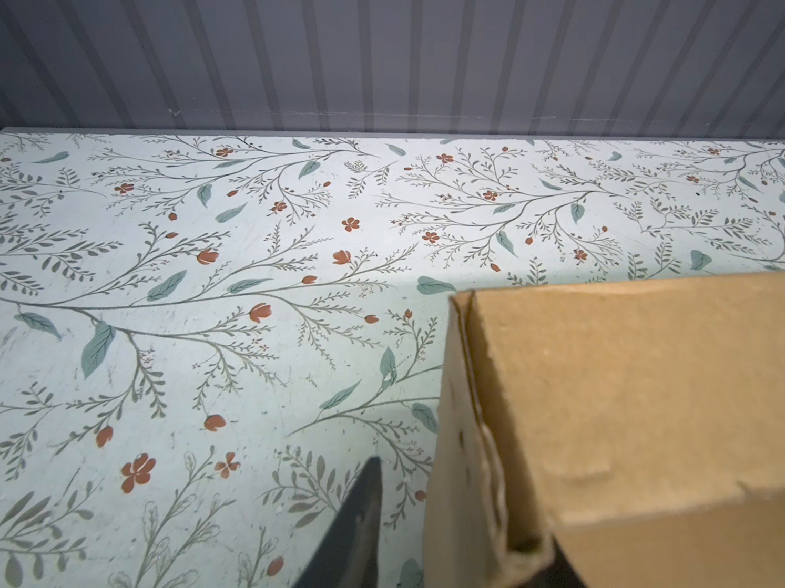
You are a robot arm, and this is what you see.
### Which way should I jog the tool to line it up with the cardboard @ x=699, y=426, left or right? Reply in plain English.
To center on the cardboard @ x=699, y=426, the arm must translate right.

